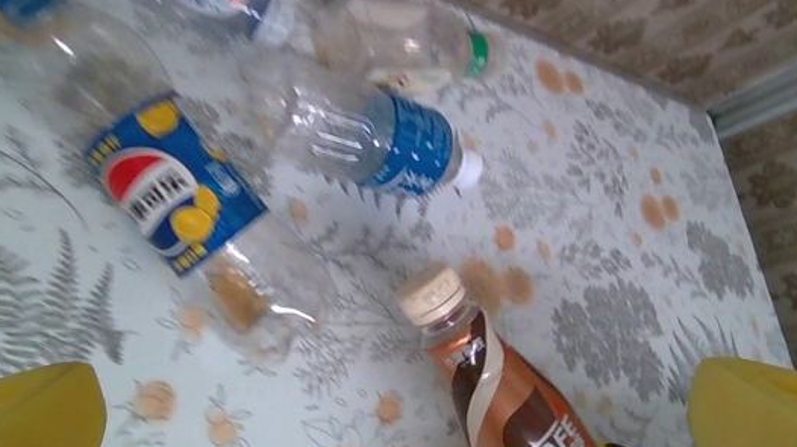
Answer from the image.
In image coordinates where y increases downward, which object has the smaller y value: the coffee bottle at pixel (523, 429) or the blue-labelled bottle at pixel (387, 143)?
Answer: The blue-labelled bottle.
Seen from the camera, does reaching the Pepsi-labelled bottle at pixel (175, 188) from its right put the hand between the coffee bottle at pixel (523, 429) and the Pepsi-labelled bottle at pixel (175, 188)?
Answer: Yes.
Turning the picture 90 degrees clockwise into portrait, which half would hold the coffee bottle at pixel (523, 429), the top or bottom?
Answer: Bottom.
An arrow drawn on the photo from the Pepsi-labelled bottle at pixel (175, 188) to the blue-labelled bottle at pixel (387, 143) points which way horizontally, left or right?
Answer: Right.
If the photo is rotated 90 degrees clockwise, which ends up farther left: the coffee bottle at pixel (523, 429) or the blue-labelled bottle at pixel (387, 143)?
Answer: The coffee bottle.
